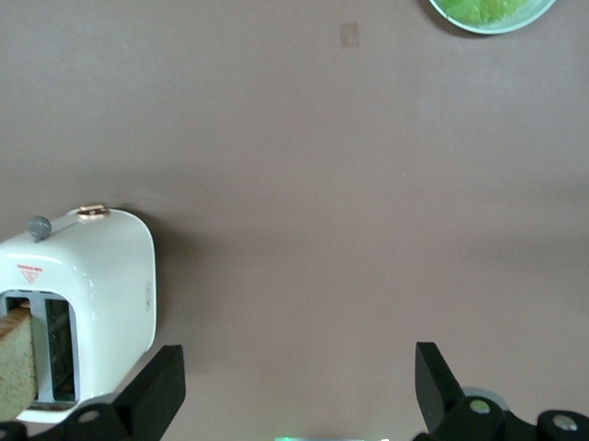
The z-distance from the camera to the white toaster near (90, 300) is 43cm.
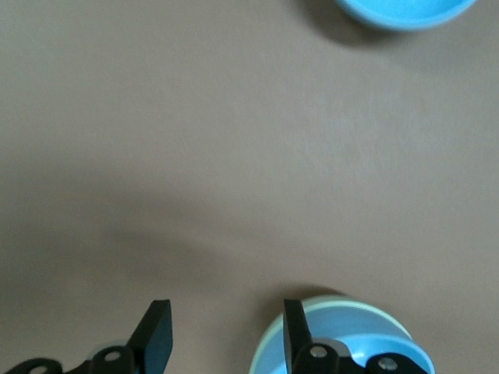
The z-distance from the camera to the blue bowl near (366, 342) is 25cm.
